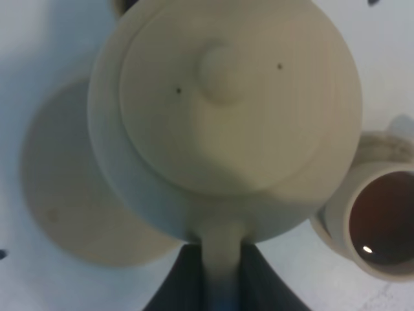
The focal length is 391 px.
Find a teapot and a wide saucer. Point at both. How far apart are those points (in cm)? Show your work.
Teapot: pixel (226, 116), depth ≈ 10.4 cm
Wide saucer: pixel (61, 195), depth ≈ 22.7 cm
Offset in the image plane ≈ 9.5 cm
Depth offset = 22.7 − 10.4 = 12.3 cm
Distance = √(offset in the image plane² + depth offset²) = √(9.5² + 12.3²) = 15.5 cm
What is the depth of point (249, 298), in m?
0.09
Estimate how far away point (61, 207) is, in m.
0.23
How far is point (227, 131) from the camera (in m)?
0.10
